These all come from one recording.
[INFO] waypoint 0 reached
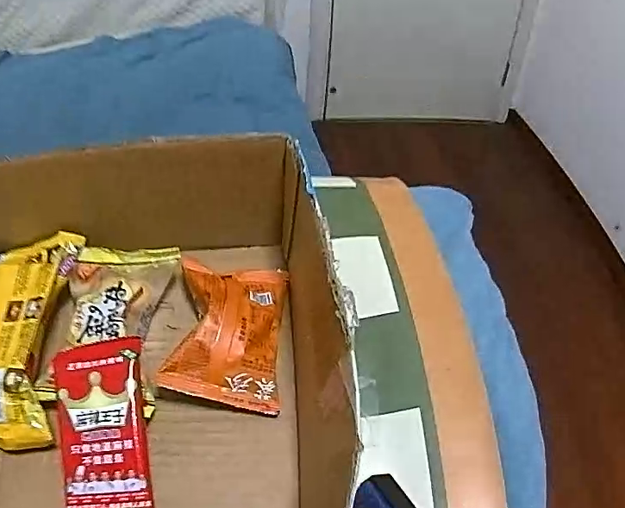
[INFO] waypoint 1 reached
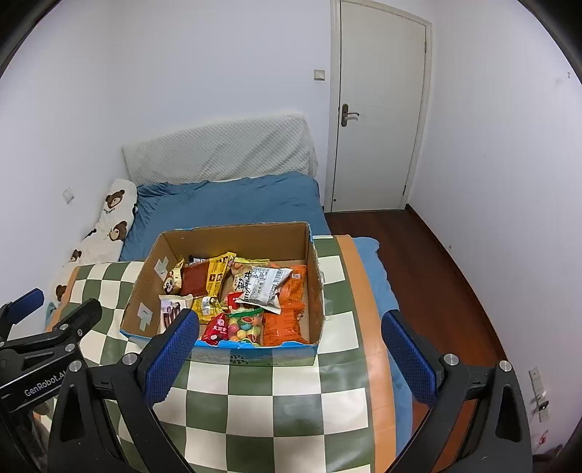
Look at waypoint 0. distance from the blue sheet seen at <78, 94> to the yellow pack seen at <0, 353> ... 102.9 cm
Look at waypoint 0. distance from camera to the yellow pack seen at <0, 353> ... 32.8 cm
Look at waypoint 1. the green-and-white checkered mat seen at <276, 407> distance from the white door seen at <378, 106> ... 165.0 cm
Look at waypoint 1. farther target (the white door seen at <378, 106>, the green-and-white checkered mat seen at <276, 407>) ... the white door
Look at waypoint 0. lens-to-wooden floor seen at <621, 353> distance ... 133.9 cm
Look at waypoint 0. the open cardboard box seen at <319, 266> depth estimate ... 33.2 cm
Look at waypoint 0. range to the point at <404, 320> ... 42.0 cm
